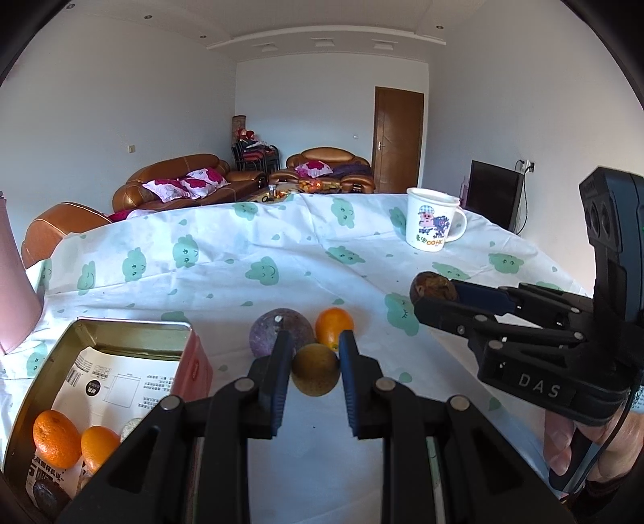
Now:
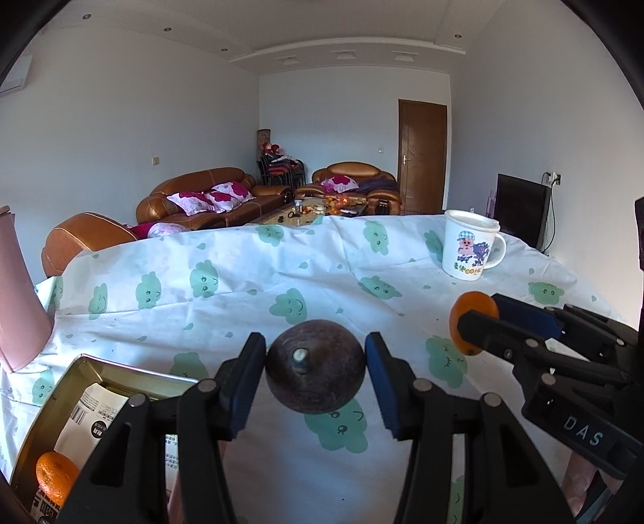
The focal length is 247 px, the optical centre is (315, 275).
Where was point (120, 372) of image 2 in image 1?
[114, 331]
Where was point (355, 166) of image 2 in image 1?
[329, 151]
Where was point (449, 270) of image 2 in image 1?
[411, 242]
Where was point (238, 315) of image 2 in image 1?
[217, 280]
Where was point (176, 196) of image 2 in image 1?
[152, 183]
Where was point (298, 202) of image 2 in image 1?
[272, 187]
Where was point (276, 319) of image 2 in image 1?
[251, 282]
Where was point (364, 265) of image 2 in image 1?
[331, 237]
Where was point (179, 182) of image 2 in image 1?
[154, 170]
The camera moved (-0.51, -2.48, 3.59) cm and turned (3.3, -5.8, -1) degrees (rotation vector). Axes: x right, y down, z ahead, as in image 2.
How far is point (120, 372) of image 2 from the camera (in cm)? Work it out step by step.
Match in image 1: (114, 331)
Lens distortion: too large to triangulate
Depth ≈ 14.2 cm
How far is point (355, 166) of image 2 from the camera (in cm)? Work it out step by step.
Match in image 1: (329, 151)
Lens distortion: too large to triangulate
Depth ≈ 362.7 cm
